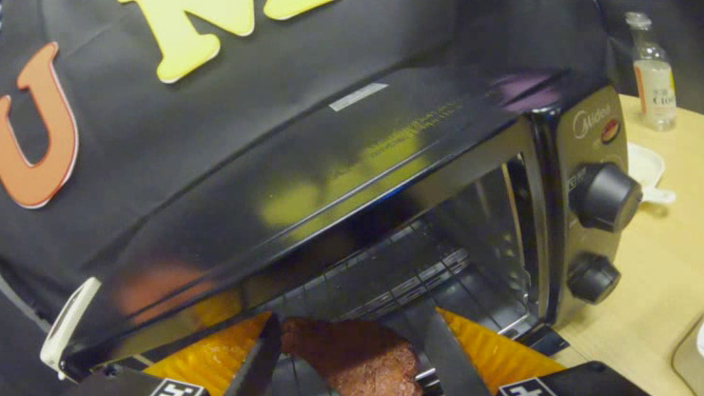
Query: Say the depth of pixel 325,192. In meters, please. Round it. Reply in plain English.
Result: Pixel 325,192 is at a depth of 0.11 m.
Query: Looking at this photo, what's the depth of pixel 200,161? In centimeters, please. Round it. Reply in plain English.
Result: Pixel 200,161 appears at a camera distance of 46 cm.
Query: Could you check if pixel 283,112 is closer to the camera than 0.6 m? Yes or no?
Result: yes
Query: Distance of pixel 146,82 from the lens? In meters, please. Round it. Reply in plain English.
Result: From the lens, pixel 146,82 is about 0.39 m away.
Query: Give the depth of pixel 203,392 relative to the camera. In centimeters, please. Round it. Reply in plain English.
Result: Pixel 203,392 is at a depth of 7 cm.
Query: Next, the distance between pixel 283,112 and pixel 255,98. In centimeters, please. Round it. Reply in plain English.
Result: A string stretched from pixel 283,112 to pixel 255,98 would measure 5 cm.
